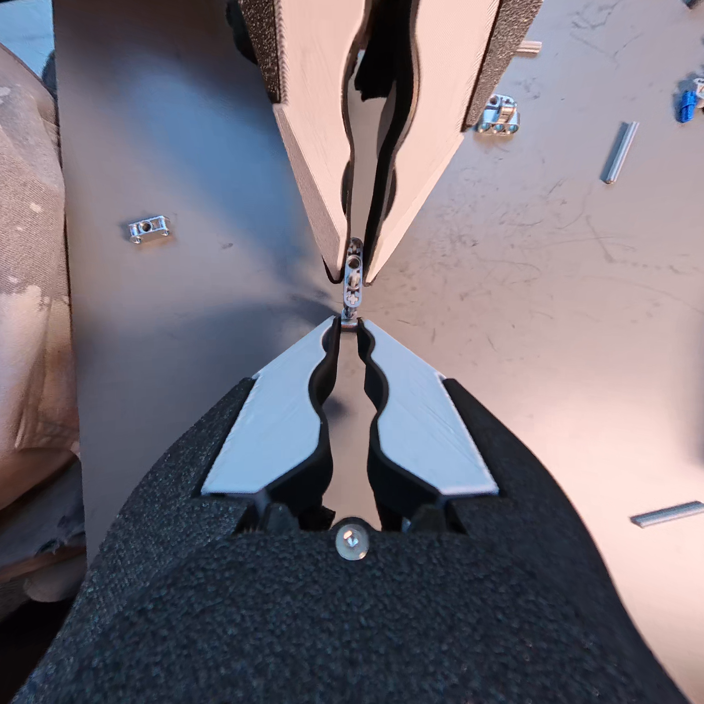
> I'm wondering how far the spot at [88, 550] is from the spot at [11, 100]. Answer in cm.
24 centimetres.
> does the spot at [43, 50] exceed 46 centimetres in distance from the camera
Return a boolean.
False
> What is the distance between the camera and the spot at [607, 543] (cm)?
16 centimetres.
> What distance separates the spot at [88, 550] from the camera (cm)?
16 centimetres.
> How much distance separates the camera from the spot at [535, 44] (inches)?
7 inches.
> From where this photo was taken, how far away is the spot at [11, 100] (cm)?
15 centimetres.
